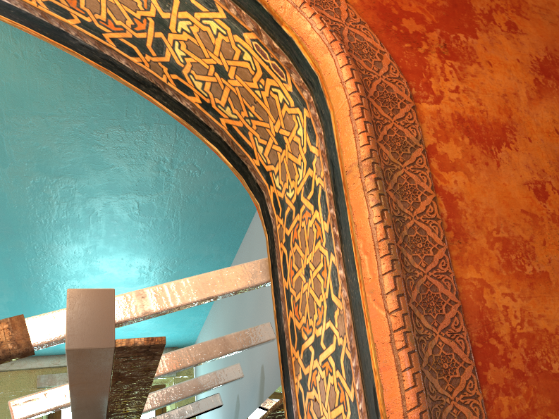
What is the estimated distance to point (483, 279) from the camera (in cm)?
215

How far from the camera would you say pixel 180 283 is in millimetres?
3197

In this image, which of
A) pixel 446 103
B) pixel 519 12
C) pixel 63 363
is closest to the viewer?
pixel 446 103

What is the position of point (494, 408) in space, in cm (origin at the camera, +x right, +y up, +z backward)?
(73, -68, -190)

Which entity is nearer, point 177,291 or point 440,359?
point 440,359

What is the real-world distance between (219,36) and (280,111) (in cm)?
43

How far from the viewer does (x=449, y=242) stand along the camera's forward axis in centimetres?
220

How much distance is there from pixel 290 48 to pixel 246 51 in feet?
1.01

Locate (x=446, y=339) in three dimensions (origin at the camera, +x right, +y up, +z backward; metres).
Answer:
(0.57, -0.44, -1.97)

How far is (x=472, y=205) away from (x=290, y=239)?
3.07 ft

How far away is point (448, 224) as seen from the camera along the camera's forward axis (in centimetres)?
224

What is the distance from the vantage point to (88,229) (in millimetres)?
6093

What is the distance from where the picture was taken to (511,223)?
7.65ft

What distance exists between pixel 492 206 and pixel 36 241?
16.1 ft

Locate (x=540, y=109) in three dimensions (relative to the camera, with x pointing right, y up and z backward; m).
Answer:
(1.22, 0.49, -2.73)

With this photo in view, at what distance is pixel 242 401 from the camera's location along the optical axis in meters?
6.41

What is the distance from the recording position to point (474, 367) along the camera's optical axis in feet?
6.40

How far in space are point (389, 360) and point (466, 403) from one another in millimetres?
312

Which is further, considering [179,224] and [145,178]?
[179,224]

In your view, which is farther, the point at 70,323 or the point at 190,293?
the point at 190,293

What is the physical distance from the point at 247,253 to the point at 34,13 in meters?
3.39

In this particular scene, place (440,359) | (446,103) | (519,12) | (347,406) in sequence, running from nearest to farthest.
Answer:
(440,359)
(347,406)
(446,103)
(519,12)

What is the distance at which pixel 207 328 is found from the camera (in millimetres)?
8534
